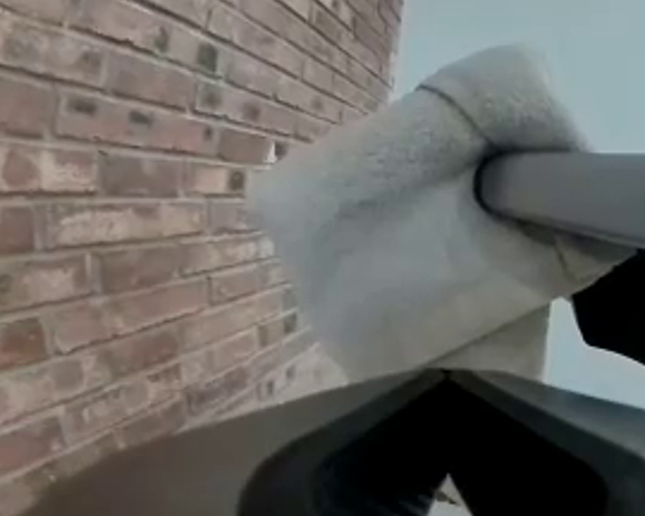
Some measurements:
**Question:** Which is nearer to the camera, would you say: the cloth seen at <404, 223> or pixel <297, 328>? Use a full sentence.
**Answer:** In this photo, of the cloth seen at <404, 223> and pixel <297, 328>, the one closer to the camera is the cloth seen at <404, 223>.

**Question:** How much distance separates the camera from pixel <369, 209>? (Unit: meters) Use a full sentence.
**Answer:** Looking through the camera, pixel <369, 209> is about 0.138 m away.

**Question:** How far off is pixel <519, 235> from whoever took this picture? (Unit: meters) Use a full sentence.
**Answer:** The z-distance from the camera to pixel <519, 235> is 0.125 m.

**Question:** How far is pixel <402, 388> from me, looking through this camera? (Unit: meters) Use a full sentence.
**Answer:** Pixel <402, 388> is at a depth of 0.099 m.

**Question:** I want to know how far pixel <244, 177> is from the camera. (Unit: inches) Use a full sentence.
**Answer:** Pixel <244, 177> is at a depth of 24.4 in.

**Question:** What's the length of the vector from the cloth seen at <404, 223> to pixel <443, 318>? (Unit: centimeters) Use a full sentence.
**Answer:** The 3D distance between the cloth seen at <404, 223> and pixel <443, 318> comes to 4.2 cm.

